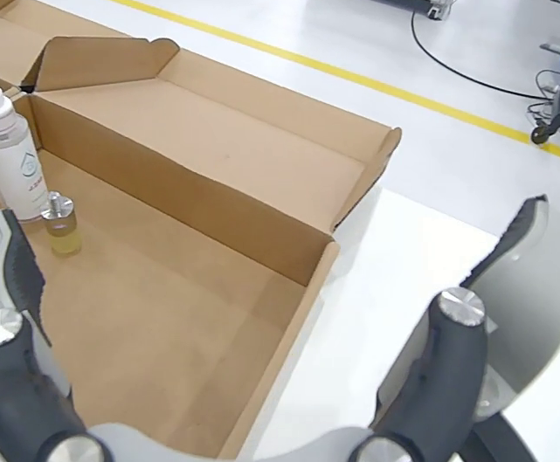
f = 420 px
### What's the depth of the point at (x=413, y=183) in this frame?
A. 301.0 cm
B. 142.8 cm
B.

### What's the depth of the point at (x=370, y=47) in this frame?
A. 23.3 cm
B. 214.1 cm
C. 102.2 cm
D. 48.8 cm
B.

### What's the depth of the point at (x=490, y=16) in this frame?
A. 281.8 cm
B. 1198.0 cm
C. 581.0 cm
A.

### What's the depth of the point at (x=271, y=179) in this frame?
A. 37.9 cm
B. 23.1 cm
A.

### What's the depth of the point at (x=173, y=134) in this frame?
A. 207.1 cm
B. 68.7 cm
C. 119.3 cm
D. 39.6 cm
D.

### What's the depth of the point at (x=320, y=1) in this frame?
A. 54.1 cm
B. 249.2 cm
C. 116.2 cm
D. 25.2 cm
B.

